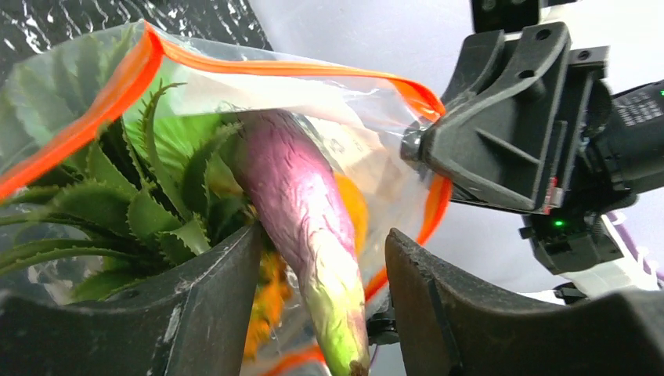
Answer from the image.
The camera is separated from pixel (485, 77) by 183 mm.
The camera is separated from pixel (331, 311) by 111 mm.
The camera is separated from pixel (486, 106) by 148 mm.
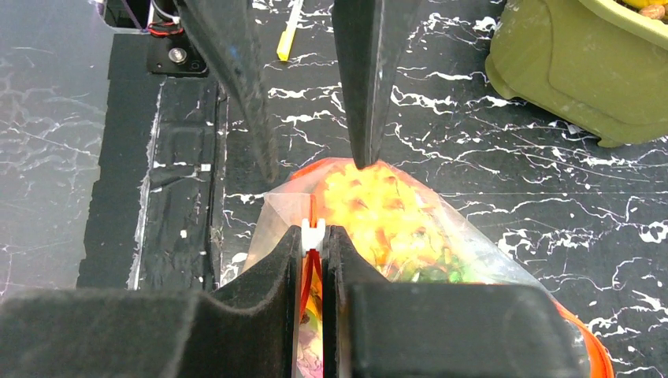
The camera is separated from pixel (60, 265) by 328 mm.
The camera is separated from pixel (568, 120) by 426 mm.
The camera is separated from pixel (322, 87) by 420 mm.
